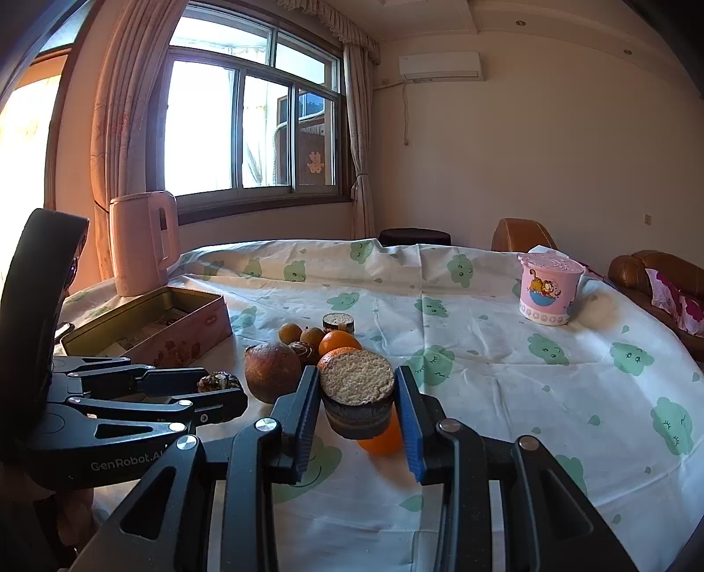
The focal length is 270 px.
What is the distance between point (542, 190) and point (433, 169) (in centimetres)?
103.7

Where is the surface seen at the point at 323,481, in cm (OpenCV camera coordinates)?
(-1.9, 10.5, 13.4)

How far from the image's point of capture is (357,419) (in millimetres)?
102

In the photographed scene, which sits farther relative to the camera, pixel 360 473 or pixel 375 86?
pixel 375 86

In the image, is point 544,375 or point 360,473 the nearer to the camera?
point 360,473

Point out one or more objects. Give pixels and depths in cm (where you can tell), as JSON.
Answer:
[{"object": "pink kettle", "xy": [143, 242], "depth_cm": 42.3}, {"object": "sofa", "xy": [670, 267]}, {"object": "pink cartoon cup", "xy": [548, 293], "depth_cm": 29.0}]

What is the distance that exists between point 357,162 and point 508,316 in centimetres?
226.8

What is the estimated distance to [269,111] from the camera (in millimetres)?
1514

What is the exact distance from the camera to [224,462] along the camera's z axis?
0.062 metres

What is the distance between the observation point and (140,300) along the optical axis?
0.294 meters

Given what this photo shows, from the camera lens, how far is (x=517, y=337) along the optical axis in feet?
0.917

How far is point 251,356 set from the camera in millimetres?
186

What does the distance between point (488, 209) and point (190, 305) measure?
2426mm

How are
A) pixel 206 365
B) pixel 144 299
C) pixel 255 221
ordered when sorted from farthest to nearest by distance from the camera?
pixel 255 221, pixel 144 299, pixel 206 365

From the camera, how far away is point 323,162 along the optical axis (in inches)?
85.16

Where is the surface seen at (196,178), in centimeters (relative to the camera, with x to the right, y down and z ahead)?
(-88.8, -69.9, 120.8)

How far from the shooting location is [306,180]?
2.023 meters

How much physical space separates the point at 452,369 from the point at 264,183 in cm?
183.8
